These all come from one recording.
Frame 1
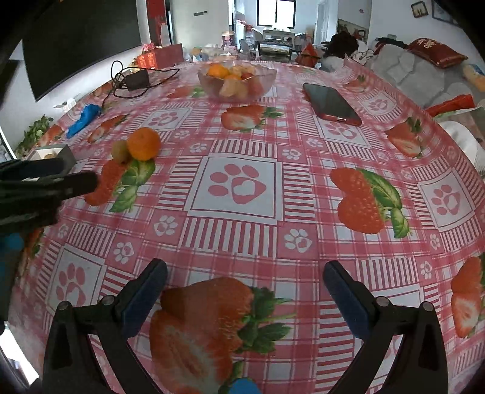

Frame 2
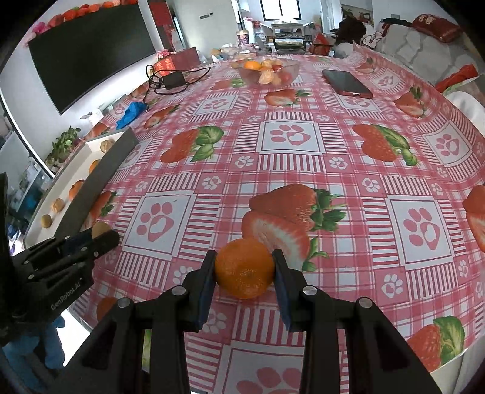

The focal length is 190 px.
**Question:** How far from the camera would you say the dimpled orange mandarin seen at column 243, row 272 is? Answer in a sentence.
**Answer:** The estimated depth of the dimpled orange mandarin seen at column 243, row 272 from the camera is 92 millimeters.

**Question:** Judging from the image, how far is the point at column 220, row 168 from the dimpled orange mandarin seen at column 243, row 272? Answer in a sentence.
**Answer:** In the real scene, the point at column 220, row 168 and the dimpled orange mandarin seen at column 243, row 272 are separated by 128 millimeters, point to point.

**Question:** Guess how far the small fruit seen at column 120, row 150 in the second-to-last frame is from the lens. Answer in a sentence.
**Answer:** The small fruit seen at column 120, row 150 in the second-to-last frame sits 164 millimeters from the camera.

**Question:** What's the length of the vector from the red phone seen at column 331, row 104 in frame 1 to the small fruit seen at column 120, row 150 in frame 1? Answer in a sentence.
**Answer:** A string stretched from the red phone seen at column 331, row 104 in frame 1 to the small fruit seen at column 120, row 150 in frame 1 would measure 311 millimeters.

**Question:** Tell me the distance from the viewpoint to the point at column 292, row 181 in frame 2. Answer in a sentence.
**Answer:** The camera sees the point at column 292, row 181 in frame 2 at a depth of 163 millimeters.

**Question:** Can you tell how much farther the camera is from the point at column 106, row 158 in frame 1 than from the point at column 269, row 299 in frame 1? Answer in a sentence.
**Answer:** The front-to-back separation from the point at column 269, row 299 in frame 1 back to the point at column 106, row 158 in frame 1 is 85 millimeters.

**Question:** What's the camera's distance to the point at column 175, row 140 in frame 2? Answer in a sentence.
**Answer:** The point at column 175, row 140 in frame 2 sits 249 millimeters from the camera.

